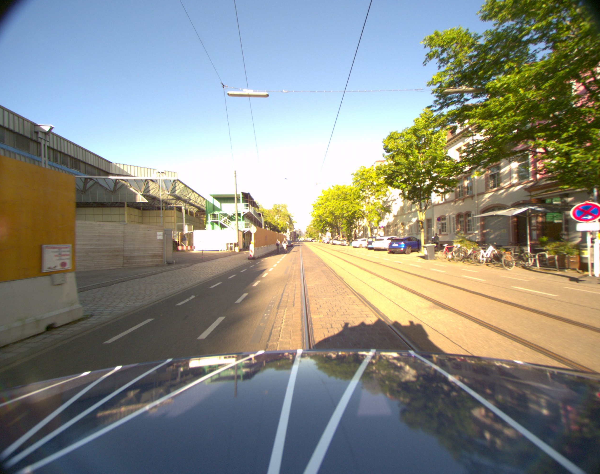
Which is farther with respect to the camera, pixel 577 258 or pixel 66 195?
pixel 577 258

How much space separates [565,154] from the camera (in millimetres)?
8689

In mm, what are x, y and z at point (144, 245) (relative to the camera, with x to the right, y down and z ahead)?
(-9085, 487, 12670)

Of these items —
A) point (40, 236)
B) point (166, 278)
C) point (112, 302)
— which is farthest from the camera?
point (166, 278)

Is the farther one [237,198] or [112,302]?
[237,198]

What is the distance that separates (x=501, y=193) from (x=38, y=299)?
930 inches

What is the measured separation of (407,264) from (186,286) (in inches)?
420

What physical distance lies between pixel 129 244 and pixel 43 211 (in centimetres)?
942

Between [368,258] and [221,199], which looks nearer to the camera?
[368,258]

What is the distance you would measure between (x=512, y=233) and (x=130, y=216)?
39.6 m

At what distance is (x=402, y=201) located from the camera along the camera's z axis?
1261 inches

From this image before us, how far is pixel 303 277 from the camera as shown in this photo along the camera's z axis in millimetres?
8789

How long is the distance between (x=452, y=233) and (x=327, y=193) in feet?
116

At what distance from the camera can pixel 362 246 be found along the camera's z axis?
3307cm

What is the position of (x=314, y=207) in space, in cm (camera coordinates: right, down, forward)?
(433, -900, 6685)

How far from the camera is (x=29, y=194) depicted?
385 centimetres

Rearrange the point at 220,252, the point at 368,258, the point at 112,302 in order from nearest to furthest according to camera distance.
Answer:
1. the point at 112,302
2. the point at 368,258
3. the point at 220,252

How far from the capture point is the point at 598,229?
21.3ft

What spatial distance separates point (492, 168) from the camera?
56.7ft

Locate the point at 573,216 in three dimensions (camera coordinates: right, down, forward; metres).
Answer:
(8.55, -0.64, 6.78)

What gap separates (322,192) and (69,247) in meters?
59.4

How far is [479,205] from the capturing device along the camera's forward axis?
59.6ft

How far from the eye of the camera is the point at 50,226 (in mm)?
4161
